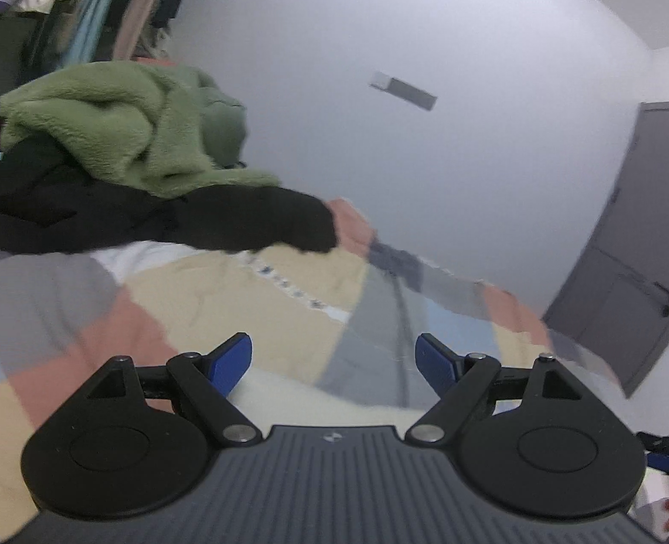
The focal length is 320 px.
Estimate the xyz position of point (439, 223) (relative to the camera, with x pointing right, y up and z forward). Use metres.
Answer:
(0.574, 0.267, 1.666)

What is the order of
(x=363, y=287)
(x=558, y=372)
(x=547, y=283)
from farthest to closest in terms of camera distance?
(x=547, y=283), (x=363, y=287), (x=558, y=372)

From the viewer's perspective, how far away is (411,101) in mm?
1453

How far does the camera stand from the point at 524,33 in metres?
1.153

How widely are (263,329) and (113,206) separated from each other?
27.9 centimetres

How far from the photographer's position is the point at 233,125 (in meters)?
0.610

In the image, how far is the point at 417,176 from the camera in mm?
1597

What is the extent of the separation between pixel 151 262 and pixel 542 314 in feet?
6.881

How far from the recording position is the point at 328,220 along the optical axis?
2.093 ft

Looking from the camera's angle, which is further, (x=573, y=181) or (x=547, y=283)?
(x=547, y=283)

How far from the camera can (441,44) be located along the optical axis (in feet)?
4.246

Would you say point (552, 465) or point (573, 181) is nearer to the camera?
point (552, 465)

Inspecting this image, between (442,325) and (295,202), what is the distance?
36.0cm

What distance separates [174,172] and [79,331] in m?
0.315

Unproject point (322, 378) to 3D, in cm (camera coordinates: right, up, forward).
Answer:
(-1.3, -11.7, 33.9)

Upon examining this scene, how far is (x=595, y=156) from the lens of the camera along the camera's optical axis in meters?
1.316

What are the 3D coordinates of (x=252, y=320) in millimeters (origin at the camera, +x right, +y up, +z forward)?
(-101, -59, 377)

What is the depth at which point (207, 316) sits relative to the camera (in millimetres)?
345

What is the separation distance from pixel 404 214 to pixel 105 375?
170.8 centimetres

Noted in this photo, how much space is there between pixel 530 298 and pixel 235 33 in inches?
94.39

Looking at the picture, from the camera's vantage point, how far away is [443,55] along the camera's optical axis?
4.330 ft

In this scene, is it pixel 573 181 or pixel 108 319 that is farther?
pixel 573 181

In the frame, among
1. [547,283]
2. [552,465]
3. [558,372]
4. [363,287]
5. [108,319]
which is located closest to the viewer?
[552,465]
